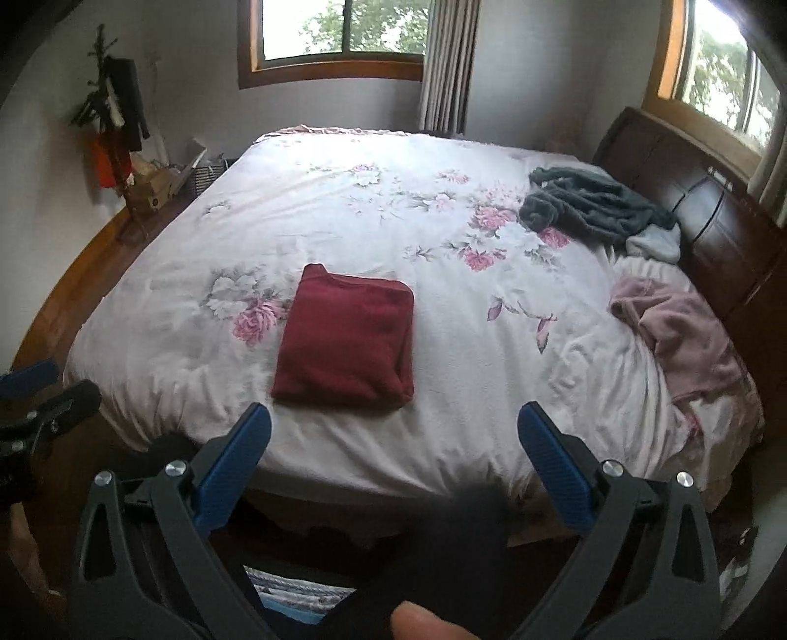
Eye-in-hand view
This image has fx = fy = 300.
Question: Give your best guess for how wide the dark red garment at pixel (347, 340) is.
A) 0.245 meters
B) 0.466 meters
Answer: A

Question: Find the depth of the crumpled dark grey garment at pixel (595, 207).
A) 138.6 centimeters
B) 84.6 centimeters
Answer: B

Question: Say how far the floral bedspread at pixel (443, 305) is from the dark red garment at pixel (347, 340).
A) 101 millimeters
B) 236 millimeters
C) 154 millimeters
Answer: B

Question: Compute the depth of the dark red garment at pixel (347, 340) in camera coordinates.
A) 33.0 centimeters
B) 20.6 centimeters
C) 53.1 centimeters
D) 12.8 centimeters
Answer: C

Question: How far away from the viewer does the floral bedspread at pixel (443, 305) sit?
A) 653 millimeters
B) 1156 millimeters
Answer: A

